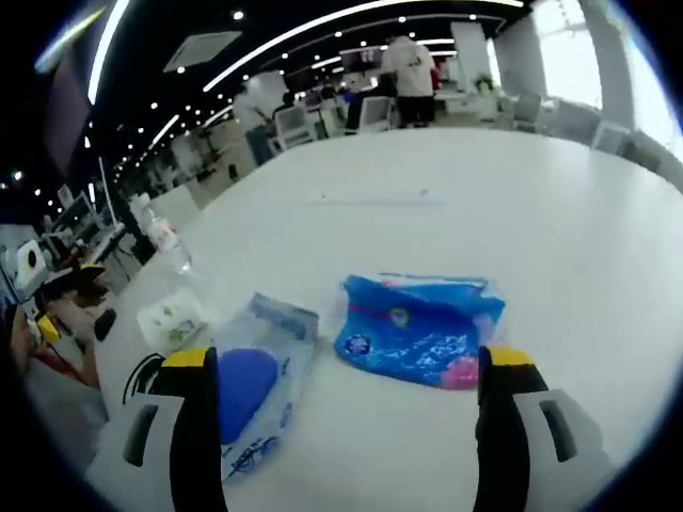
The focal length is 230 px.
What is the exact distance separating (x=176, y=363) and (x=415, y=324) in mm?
165

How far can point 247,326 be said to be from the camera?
21.6 centimetres

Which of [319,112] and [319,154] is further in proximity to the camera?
[319,112]

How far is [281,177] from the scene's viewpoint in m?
0.647

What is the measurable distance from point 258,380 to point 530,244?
1.078 feet

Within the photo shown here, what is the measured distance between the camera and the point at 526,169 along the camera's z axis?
35.0 centimetres

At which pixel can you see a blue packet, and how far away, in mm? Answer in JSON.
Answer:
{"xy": [419, 328], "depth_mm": 168}

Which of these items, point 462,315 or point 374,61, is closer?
point 462,315

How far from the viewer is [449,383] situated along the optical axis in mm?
134

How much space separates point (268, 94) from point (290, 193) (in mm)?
3568

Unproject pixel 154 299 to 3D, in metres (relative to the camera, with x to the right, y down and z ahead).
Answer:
(-0.387, 0.096, 0.327)

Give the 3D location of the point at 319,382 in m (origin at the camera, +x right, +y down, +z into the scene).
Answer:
(-0.022, 0.109, 0.165)

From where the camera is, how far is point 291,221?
1.295 feet

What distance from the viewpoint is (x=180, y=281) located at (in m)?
0.347

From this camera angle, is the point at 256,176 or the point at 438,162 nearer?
the point at 438,162

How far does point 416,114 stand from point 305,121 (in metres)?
1.423

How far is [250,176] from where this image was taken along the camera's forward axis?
31.94 inches

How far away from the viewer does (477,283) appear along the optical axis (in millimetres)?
178
